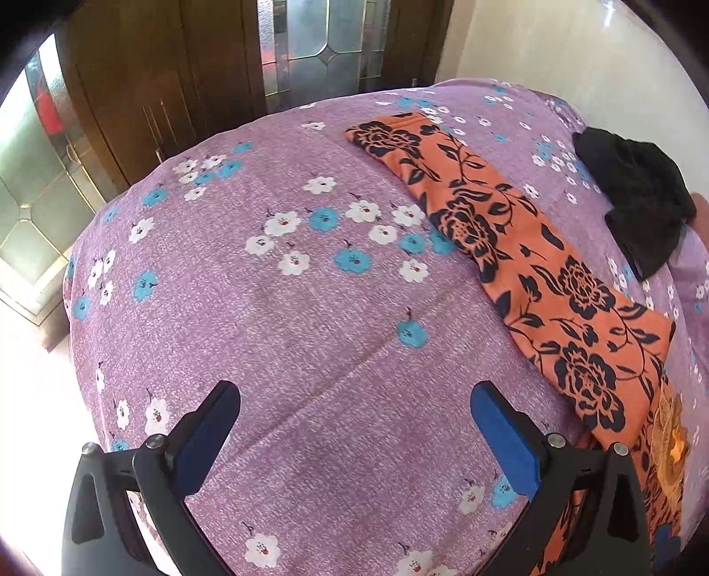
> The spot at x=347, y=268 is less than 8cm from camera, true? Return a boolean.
false
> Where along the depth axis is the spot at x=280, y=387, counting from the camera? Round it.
14cm
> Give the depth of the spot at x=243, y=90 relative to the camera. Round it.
43cm
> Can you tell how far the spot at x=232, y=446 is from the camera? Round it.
12cm
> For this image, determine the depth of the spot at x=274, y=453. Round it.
12cm
